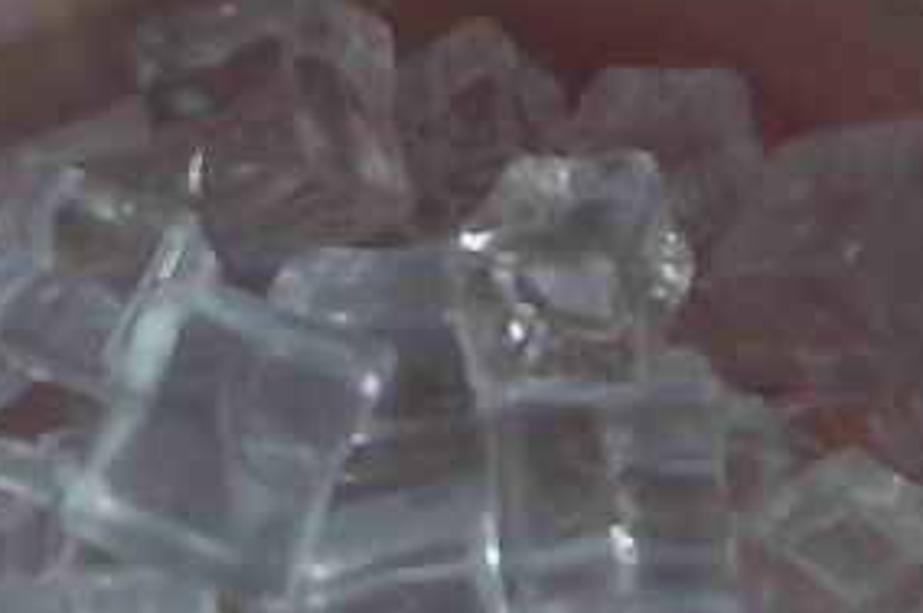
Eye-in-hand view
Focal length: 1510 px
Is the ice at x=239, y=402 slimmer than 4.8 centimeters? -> Yep.
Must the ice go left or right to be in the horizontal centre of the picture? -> Right.
